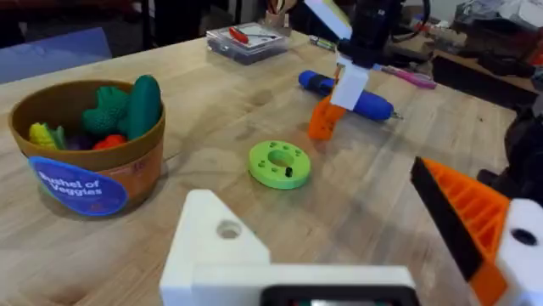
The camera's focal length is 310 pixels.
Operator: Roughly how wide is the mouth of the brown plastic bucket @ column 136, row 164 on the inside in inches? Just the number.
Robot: 5
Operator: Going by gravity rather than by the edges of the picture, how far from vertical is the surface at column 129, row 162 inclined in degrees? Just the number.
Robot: 3
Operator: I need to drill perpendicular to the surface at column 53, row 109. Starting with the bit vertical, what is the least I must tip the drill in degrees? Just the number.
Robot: 78
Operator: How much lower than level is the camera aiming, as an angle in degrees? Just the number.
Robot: 36
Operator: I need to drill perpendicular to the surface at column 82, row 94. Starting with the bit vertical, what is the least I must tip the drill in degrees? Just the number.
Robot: 77
